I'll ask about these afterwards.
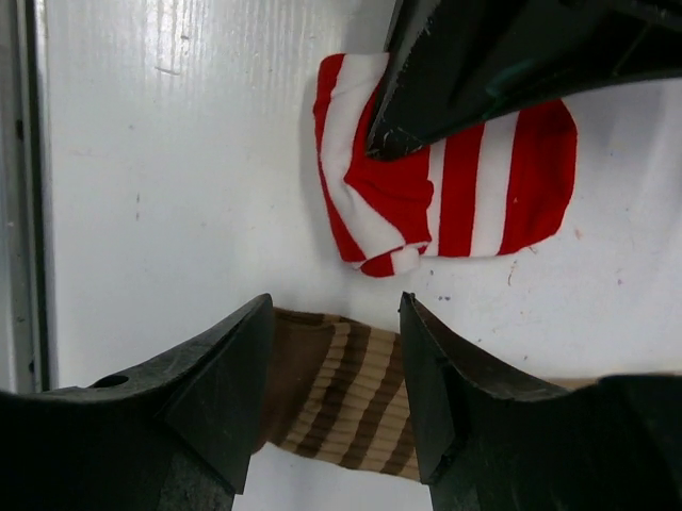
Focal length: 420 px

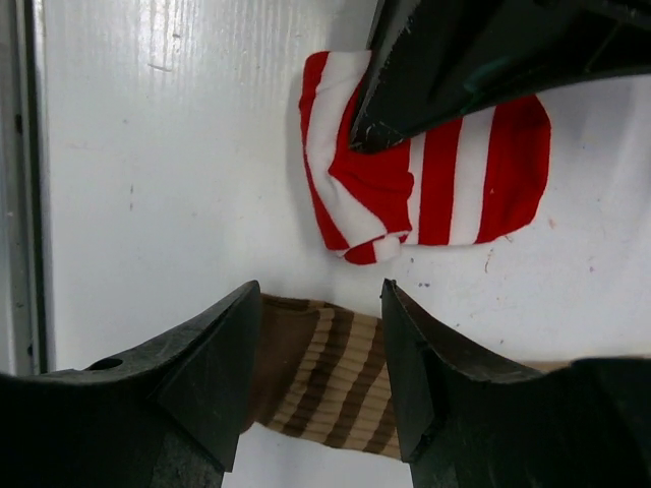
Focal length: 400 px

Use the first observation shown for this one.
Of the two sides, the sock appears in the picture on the right.
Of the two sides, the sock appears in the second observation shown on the right.
